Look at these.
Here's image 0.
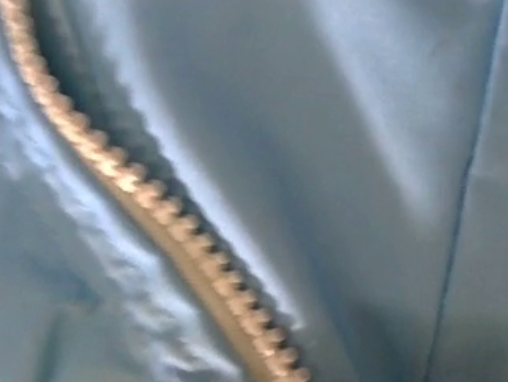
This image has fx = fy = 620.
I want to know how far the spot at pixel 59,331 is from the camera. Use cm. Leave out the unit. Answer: 12.1
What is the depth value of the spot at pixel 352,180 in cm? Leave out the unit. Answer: 9.4
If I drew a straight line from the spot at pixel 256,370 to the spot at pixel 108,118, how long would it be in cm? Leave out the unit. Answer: 4.9
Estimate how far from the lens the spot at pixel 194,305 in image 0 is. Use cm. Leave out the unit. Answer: 10.5
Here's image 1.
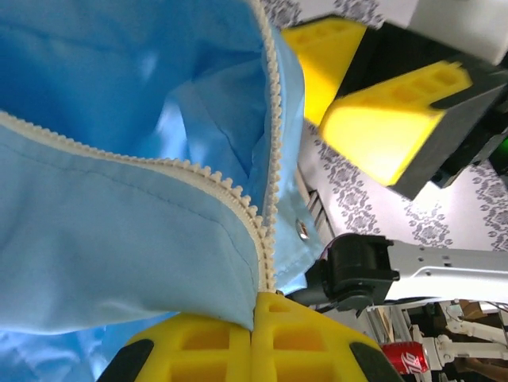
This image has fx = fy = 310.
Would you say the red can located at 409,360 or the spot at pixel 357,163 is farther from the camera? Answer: red can located at 409,360
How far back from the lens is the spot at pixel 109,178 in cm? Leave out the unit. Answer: 8.1
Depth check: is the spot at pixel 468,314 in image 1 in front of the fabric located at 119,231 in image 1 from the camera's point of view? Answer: no
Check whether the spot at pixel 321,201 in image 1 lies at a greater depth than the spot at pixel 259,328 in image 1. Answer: yes
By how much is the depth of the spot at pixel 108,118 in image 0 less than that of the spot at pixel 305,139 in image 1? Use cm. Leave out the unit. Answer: 59.0
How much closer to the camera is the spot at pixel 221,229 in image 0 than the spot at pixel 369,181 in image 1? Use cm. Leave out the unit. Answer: 58.0
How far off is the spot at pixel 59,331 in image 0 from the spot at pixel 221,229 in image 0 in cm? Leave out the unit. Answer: 4.3
